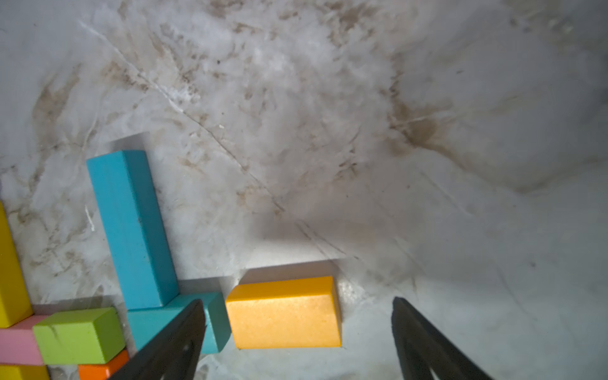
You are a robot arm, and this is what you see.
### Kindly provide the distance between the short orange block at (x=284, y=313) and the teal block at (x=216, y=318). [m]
0.046 m

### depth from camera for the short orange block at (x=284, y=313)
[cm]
11.1 cm

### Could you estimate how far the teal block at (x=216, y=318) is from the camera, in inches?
5.0 in

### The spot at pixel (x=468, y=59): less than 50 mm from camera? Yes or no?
no

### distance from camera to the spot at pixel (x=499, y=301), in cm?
10.3 cm

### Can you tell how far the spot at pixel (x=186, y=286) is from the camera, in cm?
14.0 cm

